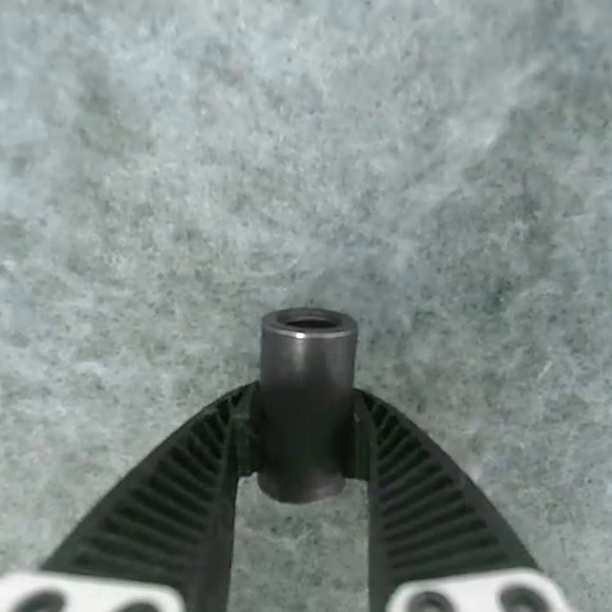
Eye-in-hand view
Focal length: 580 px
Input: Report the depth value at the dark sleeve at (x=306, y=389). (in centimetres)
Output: Depth: 11.2 centimetres.
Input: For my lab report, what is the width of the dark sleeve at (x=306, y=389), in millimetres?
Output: That'd be about 18 millimetres.
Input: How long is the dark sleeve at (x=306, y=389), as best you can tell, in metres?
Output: That's around 0.041 metres.
